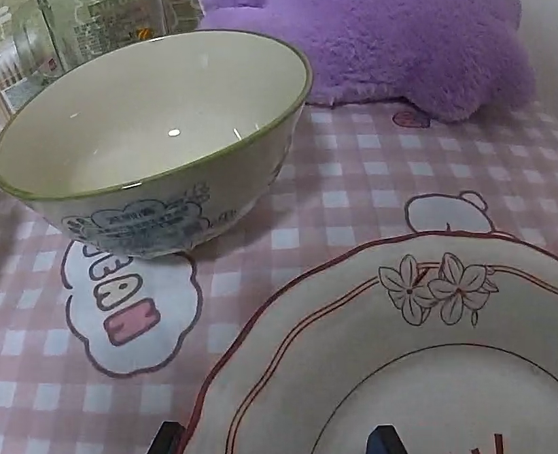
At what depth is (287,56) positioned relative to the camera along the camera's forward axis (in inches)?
6.35

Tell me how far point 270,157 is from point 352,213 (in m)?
0.069

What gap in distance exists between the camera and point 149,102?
188 millimetres

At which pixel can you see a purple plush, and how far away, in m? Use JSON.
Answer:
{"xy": [365, 19], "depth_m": 0.218}

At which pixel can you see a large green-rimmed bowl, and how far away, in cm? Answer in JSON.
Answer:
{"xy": [149, 141], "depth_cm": 19.0}

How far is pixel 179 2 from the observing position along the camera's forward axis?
1.000 feet

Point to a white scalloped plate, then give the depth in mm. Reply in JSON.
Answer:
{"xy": [338, 360], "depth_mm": 121}

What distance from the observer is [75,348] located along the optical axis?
0.150 meters

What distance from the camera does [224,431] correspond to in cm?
9.6

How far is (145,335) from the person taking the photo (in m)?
0.153

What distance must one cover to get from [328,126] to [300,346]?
6.29 inches

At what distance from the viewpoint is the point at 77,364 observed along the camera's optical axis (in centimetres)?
14.5

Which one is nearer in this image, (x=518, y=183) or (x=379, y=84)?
(x=518, y=183)

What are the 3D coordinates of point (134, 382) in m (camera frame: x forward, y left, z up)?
(0.139, 0.054, -0.055)

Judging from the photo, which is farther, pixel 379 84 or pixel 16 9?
pixel 16 9

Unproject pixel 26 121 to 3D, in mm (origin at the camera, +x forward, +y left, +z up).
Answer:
(154, 107, 52)

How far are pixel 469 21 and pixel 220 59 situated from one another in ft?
0.490

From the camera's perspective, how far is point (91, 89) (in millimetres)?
178

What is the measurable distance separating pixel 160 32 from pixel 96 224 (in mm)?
172

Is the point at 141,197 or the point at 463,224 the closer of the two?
the point at 141,197
